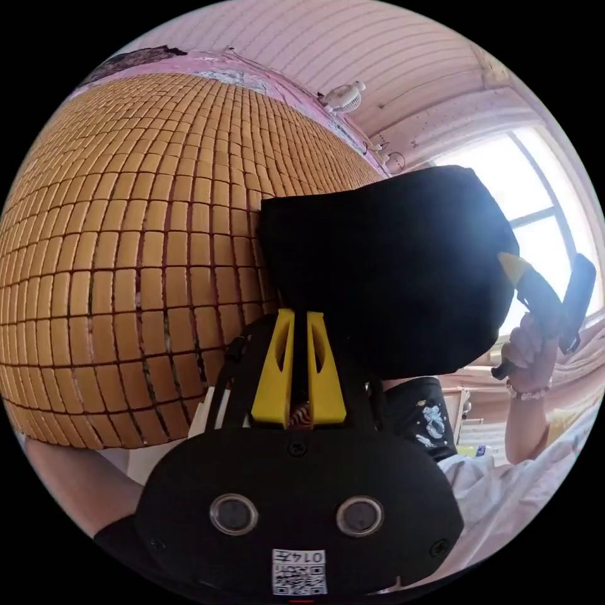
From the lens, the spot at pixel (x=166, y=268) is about 12.9 cm away.
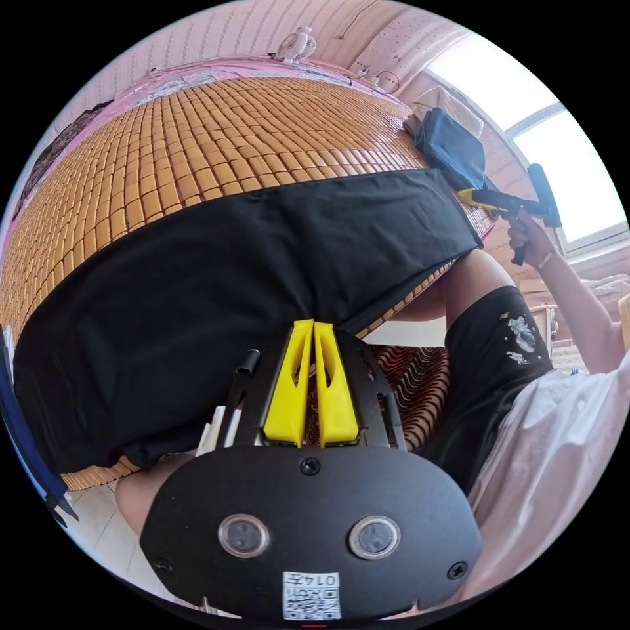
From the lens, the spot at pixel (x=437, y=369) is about 27.5 cm away.
